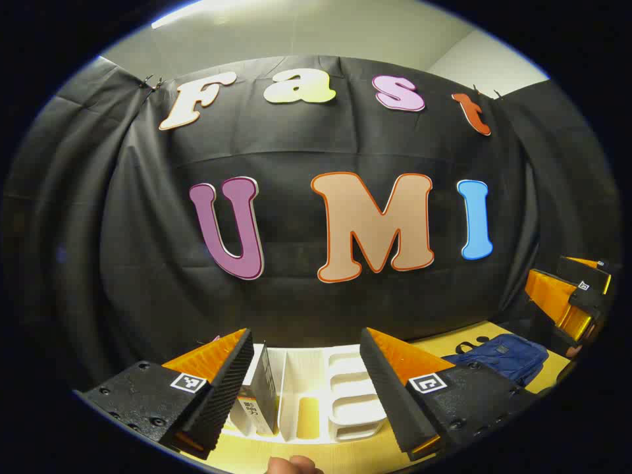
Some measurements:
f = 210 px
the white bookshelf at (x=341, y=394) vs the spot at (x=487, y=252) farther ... spot at (x=487, y=252)
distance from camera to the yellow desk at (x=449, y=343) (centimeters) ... 56
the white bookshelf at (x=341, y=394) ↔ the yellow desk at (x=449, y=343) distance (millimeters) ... 548
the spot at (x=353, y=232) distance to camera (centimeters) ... 53
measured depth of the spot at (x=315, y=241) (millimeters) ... 560
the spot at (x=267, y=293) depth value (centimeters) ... 59
